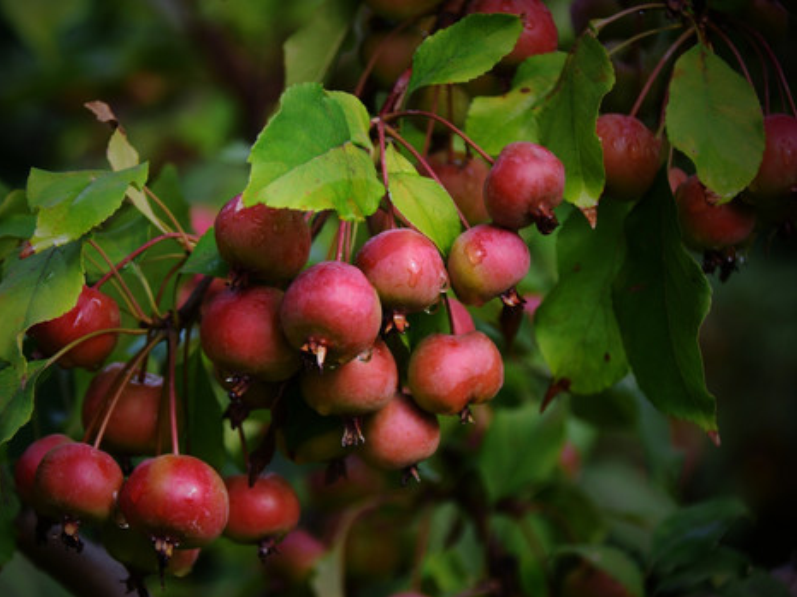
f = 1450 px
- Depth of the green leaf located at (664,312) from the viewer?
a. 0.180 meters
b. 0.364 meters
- b
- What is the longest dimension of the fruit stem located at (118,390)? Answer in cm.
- 3.2 centimeters
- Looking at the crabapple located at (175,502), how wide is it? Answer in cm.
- 2.4 centimeters
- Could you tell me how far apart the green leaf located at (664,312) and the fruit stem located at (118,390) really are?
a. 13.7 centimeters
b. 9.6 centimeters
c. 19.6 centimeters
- a
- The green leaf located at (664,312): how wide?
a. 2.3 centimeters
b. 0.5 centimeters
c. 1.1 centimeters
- a
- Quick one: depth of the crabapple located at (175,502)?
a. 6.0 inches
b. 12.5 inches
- b
